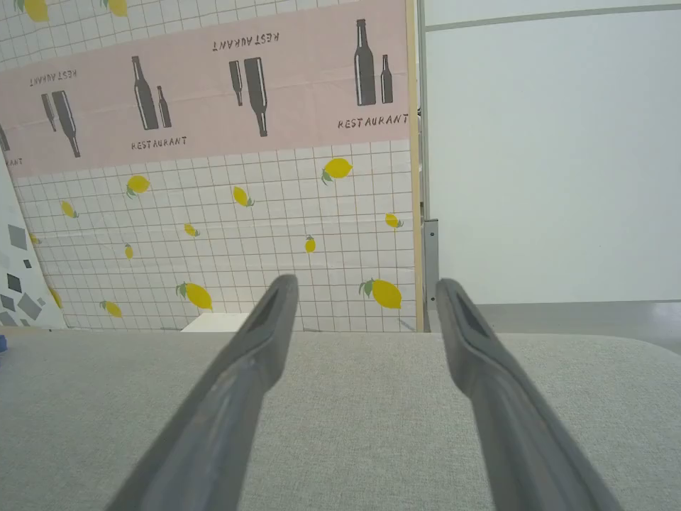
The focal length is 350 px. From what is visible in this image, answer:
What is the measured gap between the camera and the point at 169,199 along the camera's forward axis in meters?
1.015

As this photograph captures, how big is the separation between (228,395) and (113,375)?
461mm

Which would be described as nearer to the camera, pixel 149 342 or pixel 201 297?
pixel 149 342

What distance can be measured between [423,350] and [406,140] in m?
0.573

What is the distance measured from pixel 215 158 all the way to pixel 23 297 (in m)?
0.959

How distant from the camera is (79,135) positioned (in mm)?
1003

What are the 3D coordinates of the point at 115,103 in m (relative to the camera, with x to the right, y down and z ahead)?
(-0.610, -0.414, 0.953)

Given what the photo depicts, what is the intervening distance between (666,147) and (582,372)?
0.878 metres

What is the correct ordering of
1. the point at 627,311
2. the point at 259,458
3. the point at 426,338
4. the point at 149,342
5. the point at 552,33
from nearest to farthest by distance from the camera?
the point at 259,458 < the point at 426,338 < the point at 149,342 < the point at 552,33 < the point at 627,311

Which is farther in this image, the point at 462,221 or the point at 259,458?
the point at 462,221

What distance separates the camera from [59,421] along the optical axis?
36.3 centimetres

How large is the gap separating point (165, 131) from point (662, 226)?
1.386m

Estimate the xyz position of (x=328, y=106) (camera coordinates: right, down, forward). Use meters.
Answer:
(-0.027, -0.364, 0.850)

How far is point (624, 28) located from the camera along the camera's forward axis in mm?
796

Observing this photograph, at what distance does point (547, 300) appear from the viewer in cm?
104.2

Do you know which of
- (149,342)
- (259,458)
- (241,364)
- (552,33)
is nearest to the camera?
(241,364)

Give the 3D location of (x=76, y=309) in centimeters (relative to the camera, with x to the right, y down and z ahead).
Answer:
(-91.5, 18.6, 123.1)

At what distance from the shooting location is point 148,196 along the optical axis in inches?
40.33

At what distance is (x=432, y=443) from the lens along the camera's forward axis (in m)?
0.286

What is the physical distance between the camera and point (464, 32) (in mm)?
871

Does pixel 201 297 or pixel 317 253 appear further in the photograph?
pixel 201 297

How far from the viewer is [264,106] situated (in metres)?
0.880

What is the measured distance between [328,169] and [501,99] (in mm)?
496
